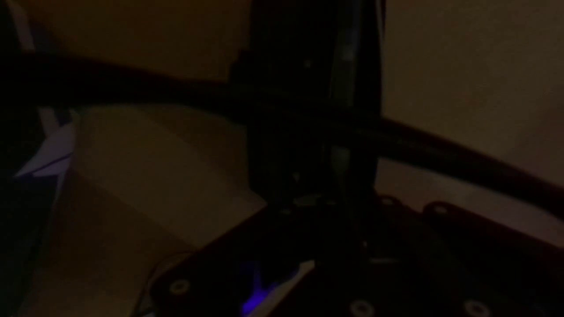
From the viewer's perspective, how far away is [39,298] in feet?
0.918

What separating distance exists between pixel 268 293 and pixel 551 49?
358mm

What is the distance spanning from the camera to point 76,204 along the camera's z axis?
0.263m

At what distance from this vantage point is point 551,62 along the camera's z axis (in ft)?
1.024

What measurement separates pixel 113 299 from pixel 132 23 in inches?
9.34

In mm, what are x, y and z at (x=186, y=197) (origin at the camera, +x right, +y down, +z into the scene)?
(-84, 32, 280)

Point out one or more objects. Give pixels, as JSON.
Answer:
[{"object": "dark band", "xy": [458, 154]}]

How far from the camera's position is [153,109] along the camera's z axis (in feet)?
0.834

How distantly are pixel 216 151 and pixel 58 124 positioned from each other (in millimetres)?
111

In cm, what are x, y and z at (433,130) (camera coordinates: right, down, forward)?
(14.3, -2.8, 30.9)

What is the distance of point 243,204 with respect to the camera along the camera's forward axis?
0.957ft

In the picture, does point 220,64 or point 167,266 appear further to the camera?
point 167,266

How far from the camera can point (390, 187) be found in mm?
318

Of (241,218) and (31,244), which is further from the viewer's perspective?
(241,218)

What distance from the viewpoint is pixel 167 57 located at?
0.246m

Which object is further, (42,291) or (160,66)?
(42,291)

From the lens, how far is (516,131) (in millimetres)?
327

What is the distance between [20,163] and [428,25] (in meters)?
0.314
